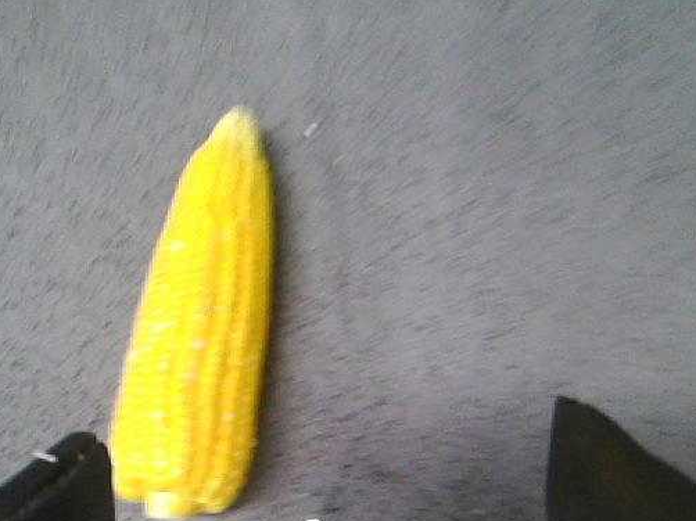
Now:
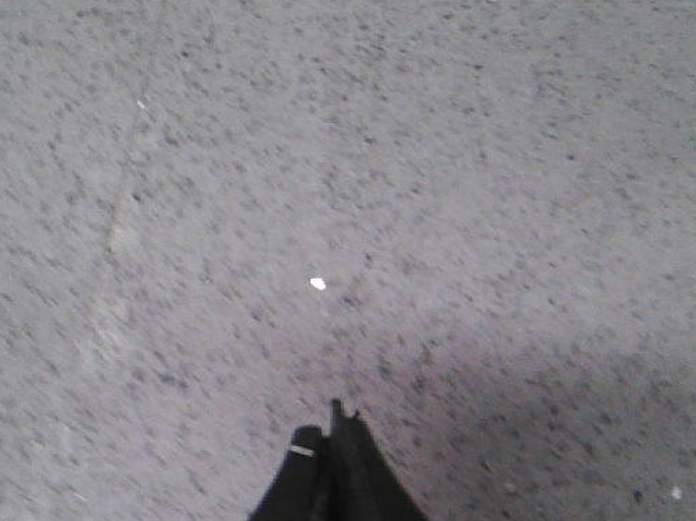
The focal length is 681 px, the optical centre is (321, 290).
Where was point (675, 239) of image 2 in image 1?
hidden
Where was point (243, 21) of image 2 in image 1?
hidden
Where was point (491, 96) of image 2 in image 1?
[439, 313]
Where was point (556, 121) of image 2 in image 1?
[496, 333]
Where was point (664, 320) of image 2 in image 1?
hidden
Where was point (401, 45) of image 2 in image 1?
[362, 271]
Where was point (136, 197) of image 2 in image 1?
hidden
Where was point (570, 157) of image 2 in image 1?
[509, 366]
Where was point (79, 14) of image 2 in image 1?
[95, 261]
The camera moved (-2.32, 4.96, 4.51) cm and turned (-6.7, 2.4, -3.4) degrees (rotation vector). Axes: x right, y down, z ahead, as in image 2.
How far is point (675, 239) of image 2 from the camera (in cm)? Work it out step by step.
Match in image 1: hidden, so can't triangulate
Estimated depth ≈ 23.3 cm
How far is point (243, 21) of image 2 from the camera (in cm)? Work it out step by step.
Match in image 1: hidden, so can't triangulate
Estimated depth ≈ 26.5 cm
